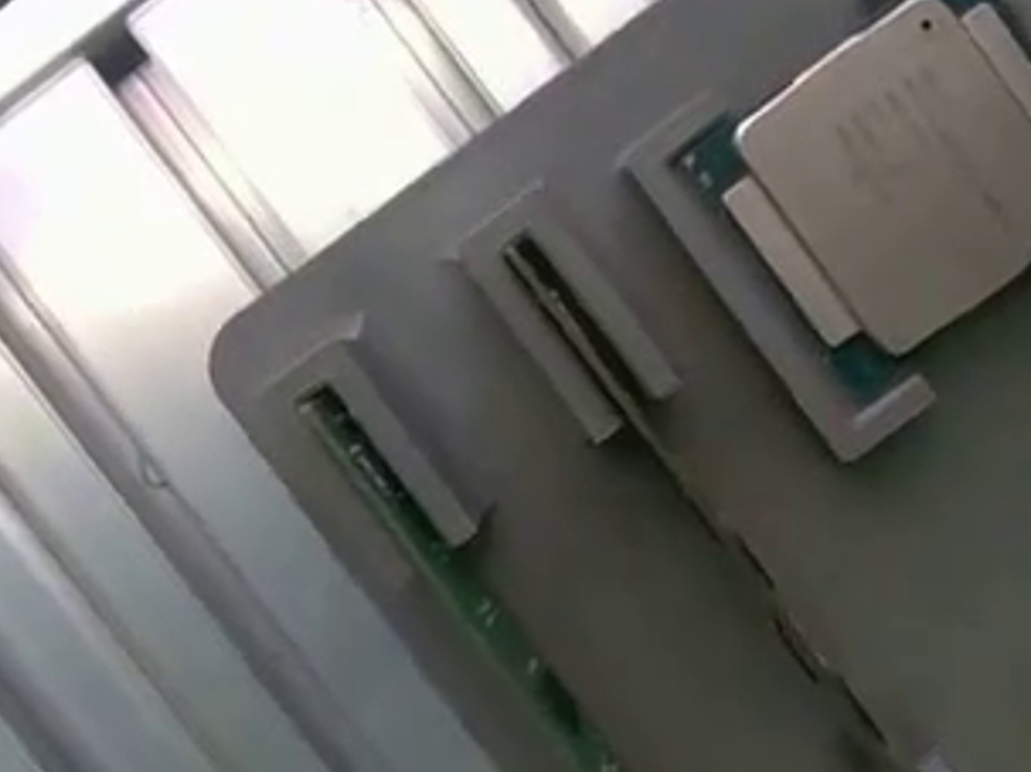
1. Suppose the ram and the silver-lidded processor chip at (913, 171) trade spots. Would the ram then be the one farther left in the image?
no
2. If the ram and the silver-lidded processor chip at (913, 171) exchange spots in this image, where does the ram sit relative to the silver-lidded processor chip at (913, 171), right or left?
right
